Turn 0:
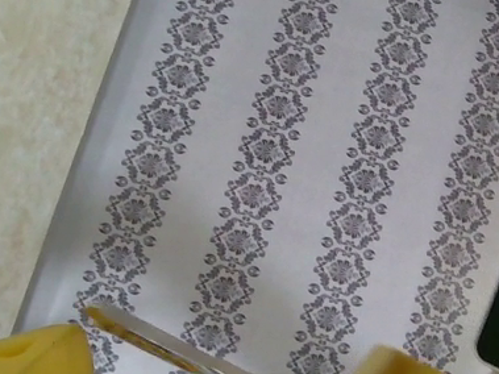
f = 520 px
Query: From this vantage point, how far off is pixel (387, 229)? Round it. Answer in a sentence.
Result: Looking through the camera, pixel (387, 229) is about 26 inches away.
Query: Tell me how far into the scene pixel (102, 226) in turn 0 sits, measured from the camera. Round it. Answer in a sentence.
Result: The estimated depth of pixel (102, 226) in turn 0 from the camera is 26 inches.
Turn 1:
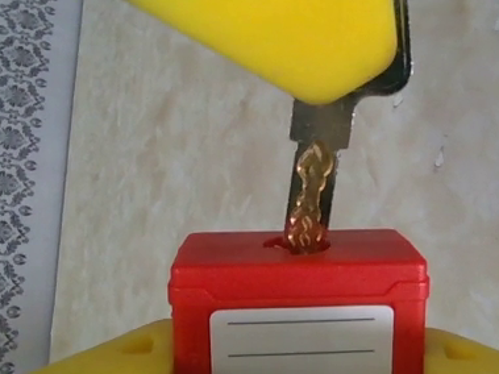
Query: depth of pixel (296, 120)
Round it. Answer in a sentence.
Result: The photo places pixel (296, 120) at a depth of 3 inches.
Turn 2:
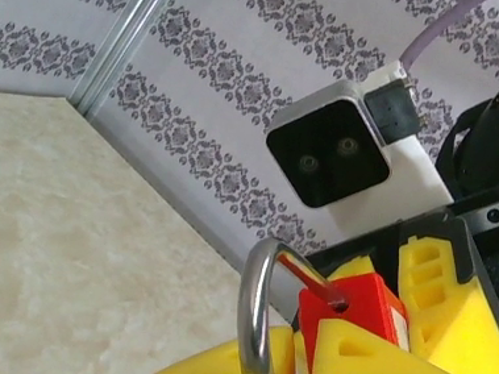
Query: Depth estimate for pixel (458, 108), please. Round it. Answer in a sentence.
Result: The photo places pixel (458, 108) at a depth of 27 inches.
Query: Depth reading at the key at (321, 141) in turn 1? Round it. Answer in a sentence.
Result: The camera is separated from the key at (321, 141) in turn 1 by 3 inches.
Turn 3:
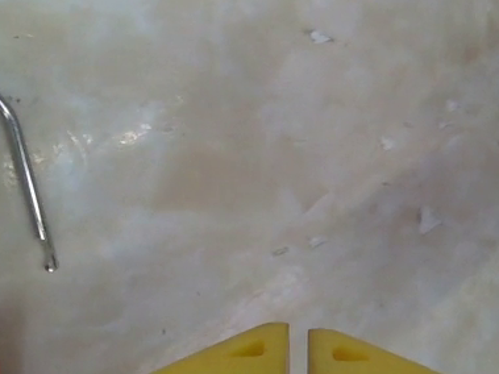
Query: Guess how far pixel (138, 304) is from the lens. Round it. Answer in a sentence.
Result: Pixel (138, 304) sits 7 inches from the camera.
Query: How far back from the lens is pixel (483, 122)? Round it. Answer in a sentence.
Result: The photo places pixel (483, 122) at a depth of 10 inches.
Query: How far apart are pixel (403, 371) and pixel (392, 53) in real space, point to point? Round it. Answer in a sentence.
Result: The segment joining pixel (403, 371) and pixel (392, 53) has a length of 7 inches.
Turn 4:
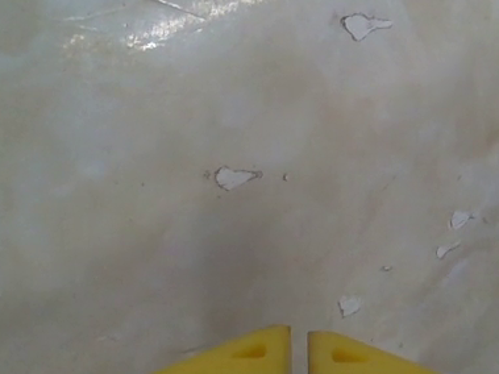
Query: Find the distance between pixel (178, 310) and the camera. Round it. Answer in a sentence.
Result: Looking through the camera, pixel (178, 310) is about 5 inches away.
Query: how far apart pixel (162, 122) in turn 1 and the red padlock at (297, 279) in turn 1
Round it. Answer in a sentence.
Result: From pixel (162, 122) in turn 1 to the red padlock at (297, 279) in turn 1 it is 19 inches.
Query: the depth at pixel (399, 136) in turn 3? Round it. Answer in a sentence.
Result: The photo places pixel (399, 136) in turn 3 at a depth of 9 inches.
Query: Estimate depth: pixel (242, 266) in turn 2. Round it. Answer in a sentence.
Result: The scene depth at pixel (242, 266) in turn 2 is 32 inches.
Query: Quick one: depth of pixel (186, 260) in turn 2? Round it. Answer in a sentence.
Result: Looking through the camera, pixel (186, 260) in turn 2 is about 28 inches away.
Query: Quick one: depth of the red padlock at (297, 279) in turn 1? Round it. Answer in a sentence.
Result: From the lens, the red padlock at (297, 279) in turn 1 is about 3 inches away.
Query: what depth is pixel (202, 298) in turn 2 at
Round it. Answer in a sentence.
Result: Pixel (202, 298) in turn 2 has a depth from the camera of 26 inches.
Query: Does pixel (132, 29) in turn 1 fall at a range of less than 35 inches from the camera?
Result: yes
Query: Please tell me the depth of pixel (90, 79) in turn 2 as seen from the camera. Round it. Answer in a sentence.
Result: Along the camera's viewing axis, pixel (90, 79) in turn 2 is 35 inches out.
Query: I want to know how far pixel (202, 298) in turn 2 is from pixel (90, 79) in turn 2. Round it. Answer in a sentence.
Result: The distance from pixel (202, 298) in turn 2 to pixel (90, 79) in turn 2 is 18 inches.
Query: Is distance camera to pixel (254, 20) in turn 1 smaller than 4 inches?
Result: yes
